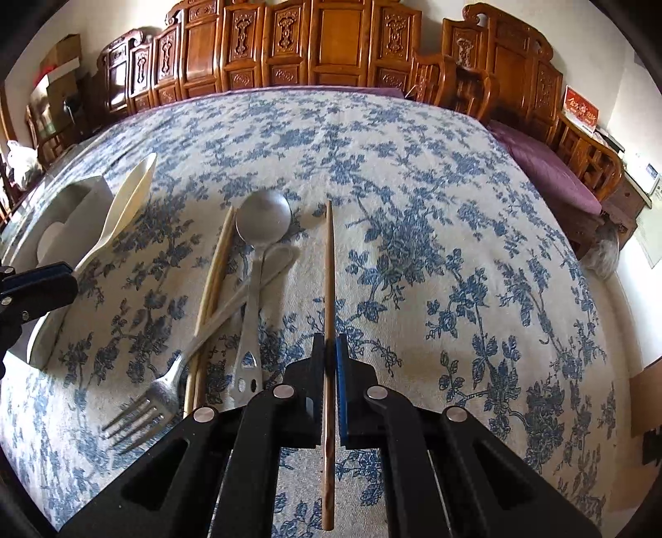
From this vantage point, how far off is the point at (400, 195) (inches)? Its depth is about 8.7 inches.
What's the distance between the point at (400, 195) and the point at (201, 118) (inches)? My estimate is 16.2 inches.
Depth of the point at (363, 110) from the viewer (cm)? 36.9 centimetres.
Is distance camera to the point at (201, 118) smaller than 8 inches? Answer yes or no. No
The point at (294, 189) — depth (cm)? Close to 22.0 centimetres.
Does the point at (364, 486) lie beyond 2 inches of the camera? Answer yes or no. Yes
